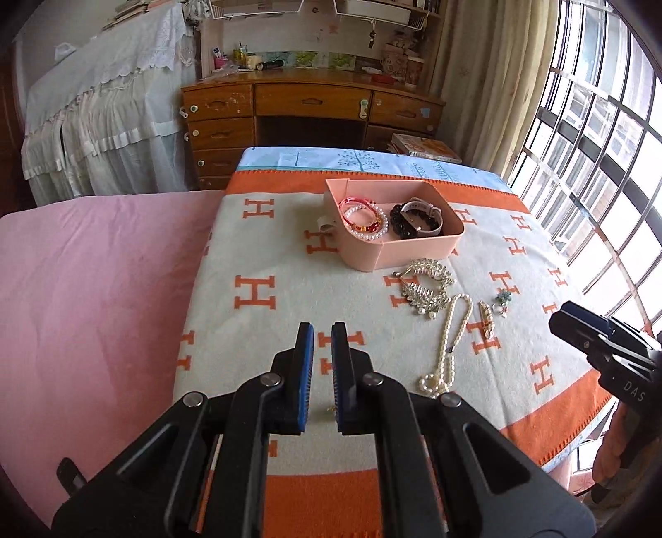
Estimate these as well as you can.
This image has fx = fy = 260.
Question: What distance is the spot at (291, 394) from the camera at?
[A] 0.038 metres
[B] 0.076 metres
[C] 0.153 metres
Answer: B

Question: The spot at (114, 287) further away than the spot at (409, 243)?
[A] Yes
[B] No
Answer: A

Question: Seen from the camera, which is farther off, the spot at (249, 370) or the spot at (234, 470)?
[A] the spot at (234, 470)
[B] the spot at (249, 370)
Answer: B

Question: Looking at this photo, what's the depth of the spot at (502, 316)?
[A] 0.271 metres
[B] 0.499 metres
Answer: A

